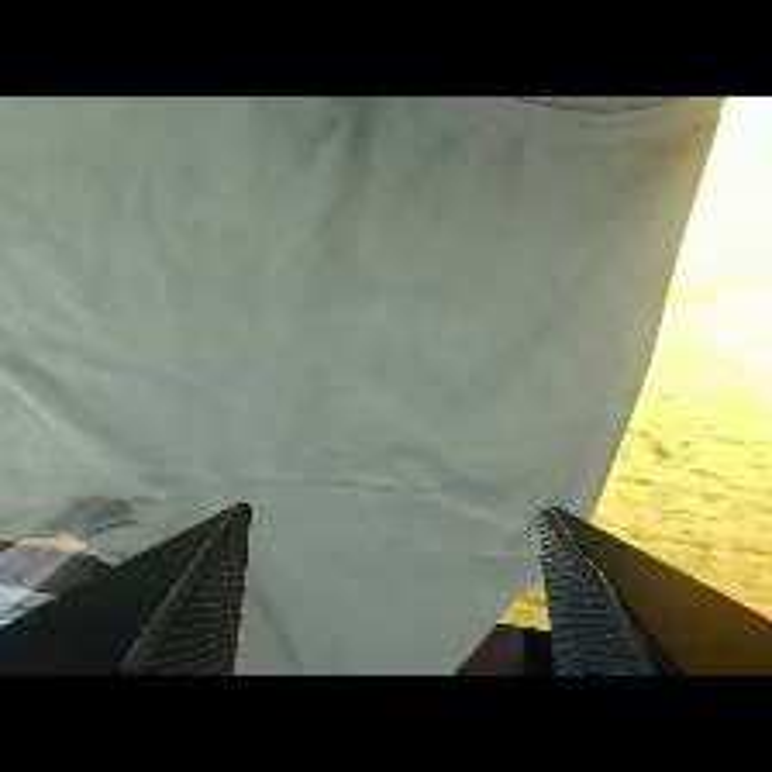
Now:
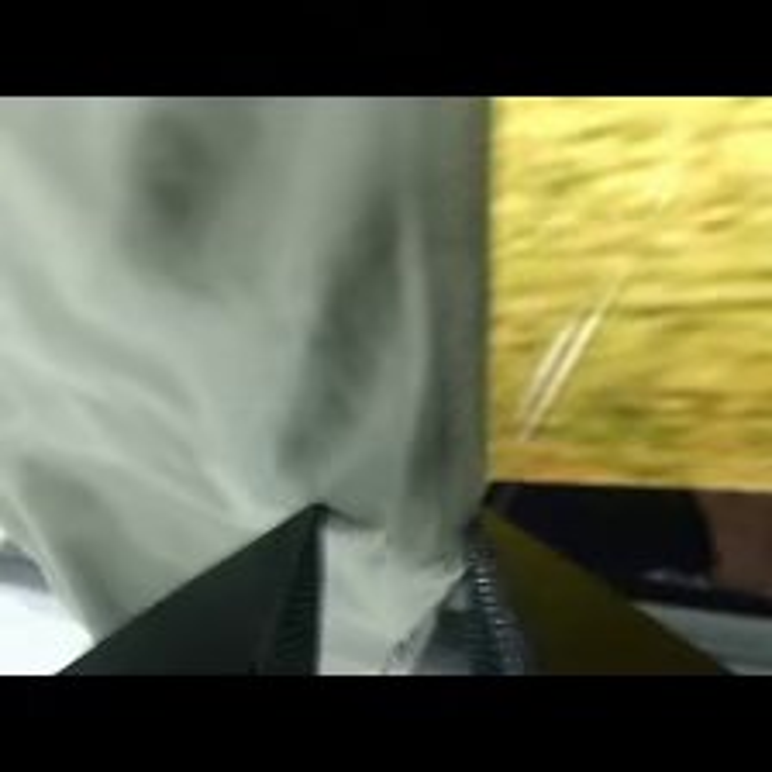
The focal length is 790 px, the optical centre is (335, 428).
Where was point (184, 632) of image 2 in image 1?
on the gripper
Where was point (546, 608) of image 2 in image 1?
on the gripper
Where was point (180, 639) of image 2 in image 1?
on the gripper
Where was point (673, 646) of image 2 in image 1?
on the gripper
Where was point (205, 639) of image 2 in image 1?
on the gripper
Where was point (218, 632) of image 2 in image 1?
on the gripper
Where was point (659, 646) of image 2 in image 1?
on the gripper
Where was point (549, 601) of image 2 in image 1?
on the gripper
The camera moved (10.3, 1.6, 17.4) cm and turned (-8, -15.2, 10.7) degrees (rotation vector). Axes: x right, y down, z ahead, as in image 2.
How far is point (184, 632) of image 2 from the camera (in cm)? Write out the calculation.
Match in image 1: it moves with the camera, so can't triangulate
Depth ≈ 11.3 cm
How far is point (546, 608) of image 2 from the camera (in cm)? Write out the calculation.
Match in image 1: it moves with the camera, so can't triangulate
Depth ≈ 12.7 cm
